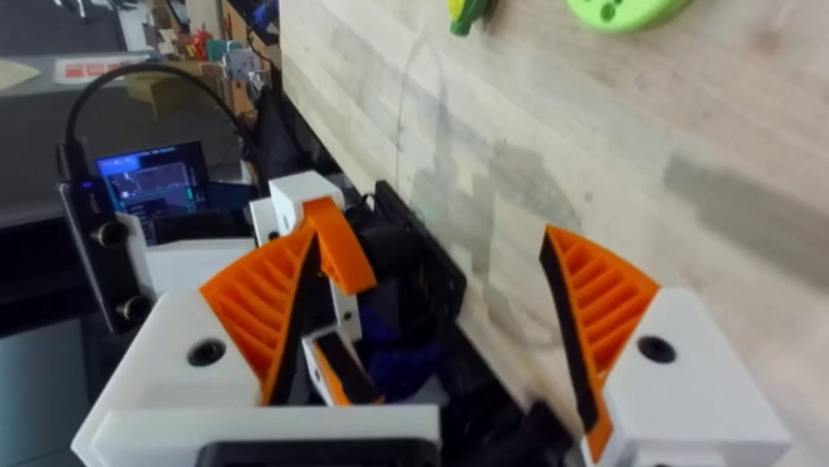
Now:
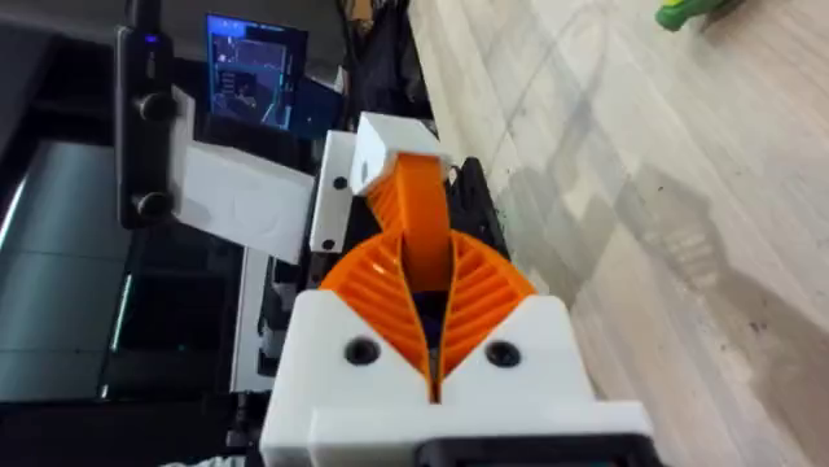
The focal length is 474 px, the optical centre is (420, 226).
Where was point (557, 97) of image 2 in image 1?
[420, 109]
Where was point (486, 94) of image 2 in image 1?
[370, 128]
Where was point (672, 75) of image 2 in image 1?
[481, 64]
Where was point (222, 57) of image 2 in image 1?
[125, 194]
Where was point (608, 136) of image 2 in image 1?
[462, 121]
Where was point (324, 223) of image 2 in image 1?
hidden
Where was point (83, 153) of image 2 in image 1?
[6, 347]
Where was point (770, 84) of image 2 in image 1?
[532, 48]
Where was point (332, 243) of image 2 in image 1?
hidden
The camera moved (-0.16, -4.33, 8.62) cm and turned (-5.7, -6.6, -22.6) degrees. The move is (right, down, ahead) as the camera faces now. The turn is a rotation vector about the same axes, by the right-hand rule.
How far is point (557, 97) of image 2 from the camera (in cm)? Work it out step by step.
Match in image 1: (420, 109)
Lens distortion: small
With the camera's turn undone = (420, 109) rotated by (5.7, 6.6, 22.6) degrees = (531, 77)
Parallax in x = 531 - 557 = -26 px
Pixels from centre = 531 - 420 = 111 px
Depth = (focal length * move right - pixels from centre * move ahead) / parallax = (474 * (-0.16) - 111 * 8.62) / (-26) = (-75.84 - 956.82) / (-26) = -1032.66 / (-26) = 39.7 cm
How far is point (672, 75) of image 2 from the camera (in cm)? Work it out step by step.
Match in image 1: (481, 64)
Lens distortion: small
With the camera's turn undone = (481, 64) rotated by (5.7, 6.6, 22.6) degrees = (611, 55)
Parallax in x = 611 - 672 = -61 px
Pixels from centre = 611 - 420 = 191 px
Depth = (focal length * move right - pixels from centre * move ahead) / parallax = (474 * (-0.16) - 191 * 8.62) / (-61) = (-75.84 - 1646.42) / (-61) = -1722.26 / (-61) = 28.2 cm
